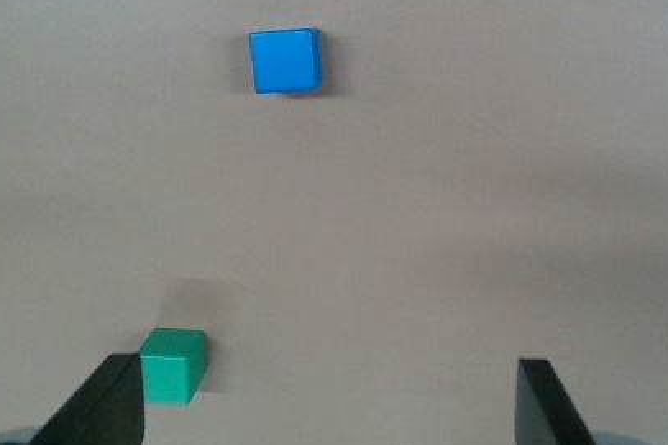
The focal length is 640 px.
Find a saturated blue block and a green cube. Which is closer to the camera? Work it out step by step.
Saturated blue block: at (284, 56), depth ~ 50.8 cm
Green cube: at (171, 352), depth ~ 57.8 cm
Comparison: 50.8 < 57.8
Closer: saturated blue block
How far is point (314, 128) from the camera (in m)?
0.566
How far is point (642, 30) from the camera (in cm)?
54.2
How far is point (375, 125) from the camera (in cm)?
56.4
